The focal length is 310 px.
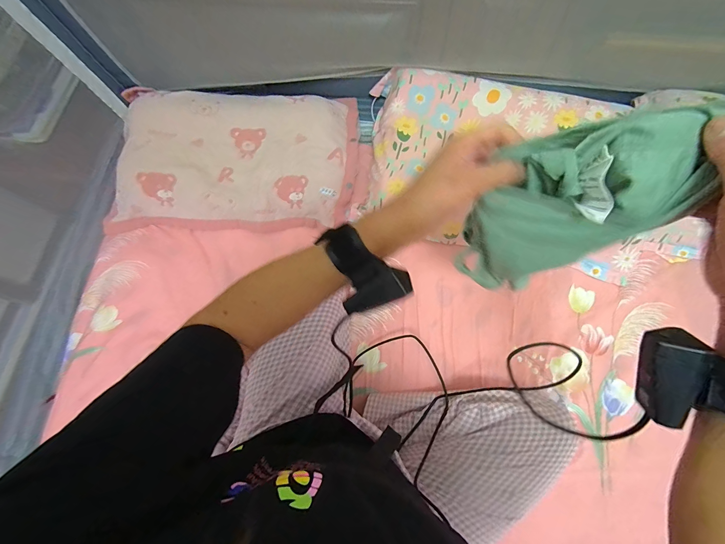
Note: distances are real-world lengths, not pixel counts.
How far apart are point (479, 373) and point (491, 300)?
15.5 centimetres

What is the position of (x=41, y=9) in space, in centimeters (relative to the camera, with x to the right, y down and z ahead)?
(-59.9, -49.0, 57.3)

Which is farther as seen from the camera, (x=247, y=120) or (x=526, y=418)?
(x=247, y=120)

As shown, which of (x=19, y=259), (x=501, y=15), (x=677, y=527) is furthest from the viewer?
(x=19, y=259)

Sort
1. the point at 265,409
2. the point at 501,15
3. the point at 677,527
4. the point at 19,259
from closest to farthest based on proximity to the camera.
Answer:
the point at 677,527, the point at 265,409, the point at 501,15, the point at 19,259

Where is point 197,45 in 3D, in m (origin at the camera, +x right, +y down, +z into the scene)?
(-0.428, -0.585, 0.794)

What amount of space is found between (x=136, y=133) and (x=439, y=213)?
0.75 meters

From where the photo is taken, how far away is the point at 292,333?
1.737 ft

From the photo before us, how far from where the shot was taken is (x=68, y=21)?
2.058 ft

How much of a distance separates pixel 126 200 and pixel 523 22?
3.146 feet

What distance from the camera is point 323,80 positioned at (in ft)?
2.44

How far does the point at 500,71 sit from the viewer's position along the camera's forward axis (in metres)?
0.75

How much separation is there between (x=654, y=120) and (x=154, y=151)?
81.1 centimetres

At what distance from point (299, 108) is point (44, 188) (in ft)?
2.95

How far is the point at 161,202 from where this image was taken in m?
0.67

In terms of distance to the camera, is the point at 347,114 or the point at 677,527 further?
the point at 347,114

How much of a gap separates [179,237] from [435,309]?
23.07 inches

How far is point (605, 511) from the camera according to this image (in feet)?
1.81

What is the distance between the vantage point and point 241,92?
0.73m

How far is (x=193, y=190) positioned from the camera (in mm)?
672

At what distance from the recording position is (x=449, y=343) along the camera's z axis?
649 millimetres

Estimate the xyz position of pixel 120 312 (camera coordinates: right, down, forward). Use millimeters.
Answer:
(-509, 85, 644)
